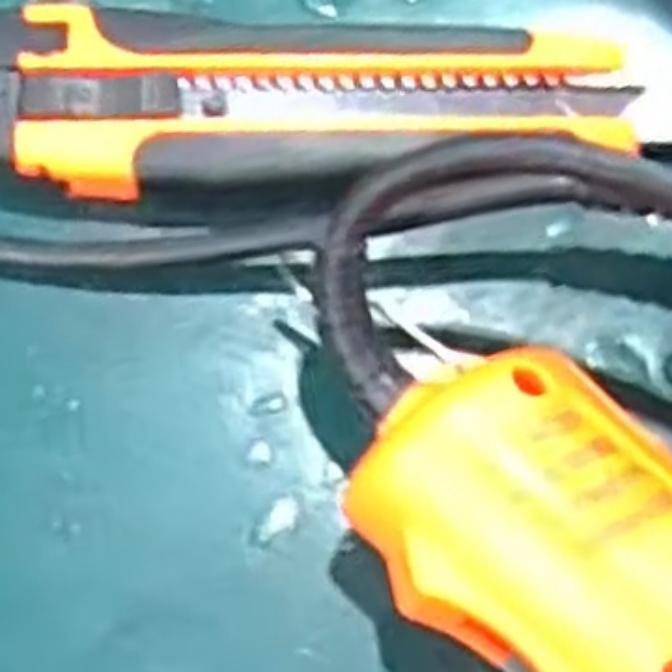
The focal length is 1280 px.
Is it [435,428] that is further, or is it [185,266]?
[185,266]

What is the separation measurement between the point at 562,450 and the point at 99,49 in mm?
124

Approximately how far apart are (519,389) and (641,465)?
23 millimetres

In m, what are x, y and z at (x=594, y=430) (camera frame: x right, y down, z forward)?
(0.042, 0.015, 0.214)

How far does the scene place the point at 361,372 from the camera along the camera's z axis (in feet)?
0.744

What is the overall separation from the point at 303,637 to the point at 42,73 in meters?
0.121

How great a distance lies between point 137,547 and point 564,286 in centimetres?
9.9

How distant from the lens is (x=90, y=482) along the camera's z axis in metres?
0.242

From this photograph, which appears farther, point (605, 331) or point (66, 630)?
point (605, 331)

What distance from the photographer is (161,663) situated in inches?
9.19

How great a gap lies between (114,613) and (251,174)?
0.090 m

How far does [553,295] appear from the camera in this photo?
0.260 meters

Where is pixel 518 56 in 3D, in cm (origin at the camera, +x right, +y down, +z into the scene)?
(3.8, -5.8, 26.5)

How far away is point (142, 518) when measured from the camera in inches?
9.51

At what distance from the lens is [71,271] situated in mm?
256

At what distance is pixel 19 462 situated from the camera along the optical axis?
0.792ft

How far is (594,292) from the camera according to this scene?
0.261 metres

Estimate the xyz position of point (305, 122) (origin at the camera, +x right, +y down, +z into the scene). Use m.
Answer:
(-0.006, -0.044, 0.260)

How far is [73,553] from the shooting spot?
0.237 m
